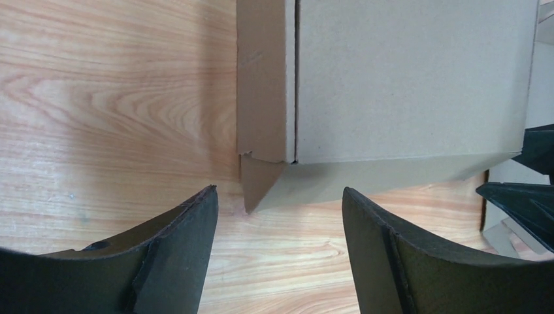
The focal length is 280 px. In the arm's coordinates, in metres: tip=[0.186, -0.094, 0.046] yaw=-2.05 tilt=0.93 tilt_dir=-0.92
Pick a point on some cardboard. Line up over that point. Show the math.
Cardboard: pixel (381, 94)
Going straight down, the gripper lands at: (273, 190)
Error right in the image ~ 0.060 m
Error up in the image ~ 0.055 m
Image right, in the arm's axes = (cos(yaw), sin(yaw)) = (cos(-2.05), sin(-2.05)) = (-0.461, -0.887)
Image up, in the arm's axes = (-sin(yaw), cos(yaw)) = (0.887, -0.461)
Move = error right * image right + error up * image up = 0.060 * (-0.461, -0.887) + 0.055 * (0.887, -0.461) = (0.021, -0.079) m
Goal = tip + move = (0.186, -0.094) + (0.021, -0.079) = (0.207, -0.173) m
Distance to move = sqrt(0.021**2 + (-0.079)**2) = 0.082 m
Lined up to begin with (within 0.02 m)? 0.082 >= 0.02, so no
